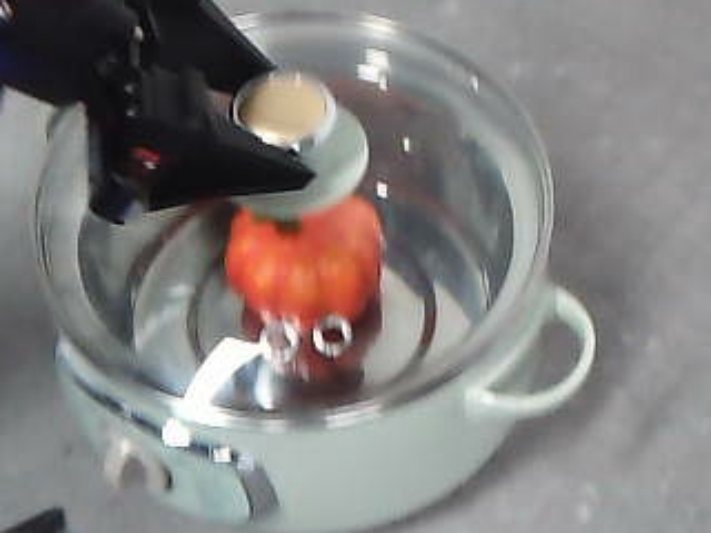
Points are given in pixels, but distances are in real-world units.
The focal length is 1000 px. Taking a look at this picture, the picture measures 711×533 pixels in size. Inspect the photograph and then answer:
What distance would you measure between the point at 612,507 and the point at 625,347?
10.3cm

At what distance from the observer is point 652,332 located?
583 mm

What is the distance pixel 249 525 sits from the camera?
479 mm

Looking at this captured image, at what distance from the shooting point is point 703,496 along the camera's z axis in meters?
0.519

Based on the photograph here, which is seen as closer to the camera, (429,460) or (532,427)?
(429,460)

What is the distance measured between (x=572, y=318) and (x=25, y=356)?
1.057 ft

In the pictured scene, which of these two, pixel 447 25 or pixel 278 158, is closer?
pixel 278 158

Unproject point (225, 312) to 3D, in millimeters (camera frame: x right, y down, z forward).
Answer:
(-72, 26, 565)

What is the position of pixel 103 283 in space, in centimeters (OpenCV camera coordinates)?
(-12.2, 0.9, 49.9)

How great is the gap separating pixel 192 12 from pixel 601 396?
0.987 ft

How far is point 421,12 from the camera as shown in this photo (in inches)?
29.92

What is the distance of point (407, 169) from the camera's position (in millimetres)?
550

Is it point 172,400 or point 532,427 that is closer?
point 172,400

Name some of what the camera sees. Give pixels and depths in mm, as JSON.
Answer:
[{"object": "pot", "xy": [365, 458], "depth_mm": 429}, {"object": "lid", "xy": [445, 169], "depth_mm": 536}, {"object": "orange-red pumpkin", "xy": [305, 263], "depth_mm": 488}]

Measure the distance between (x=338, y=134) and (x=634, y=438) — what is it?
0.245 metres

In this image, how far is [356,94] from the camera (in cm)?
54.1

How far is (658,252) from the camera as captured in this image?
61.8 cm

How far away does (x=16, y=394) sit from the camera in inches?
22.70
